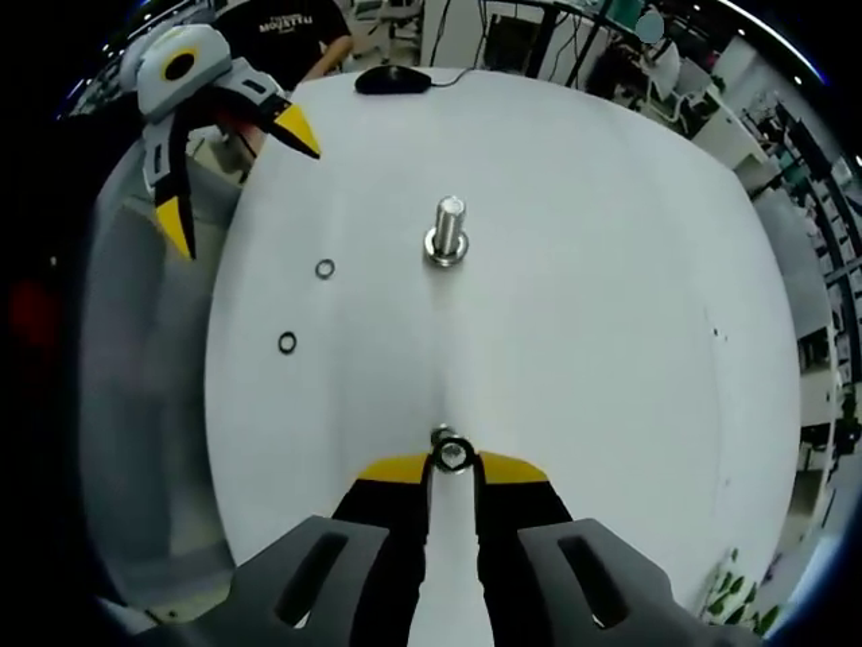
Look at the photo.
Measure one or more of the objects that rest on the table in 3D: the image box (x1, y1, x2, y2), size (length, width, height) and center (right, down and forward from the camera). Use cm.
1. silver metal bolt: [424, 195, 469, 267]; [3.3, 2.7, 6.6]; [1.1, -6.3, 20.3] cm

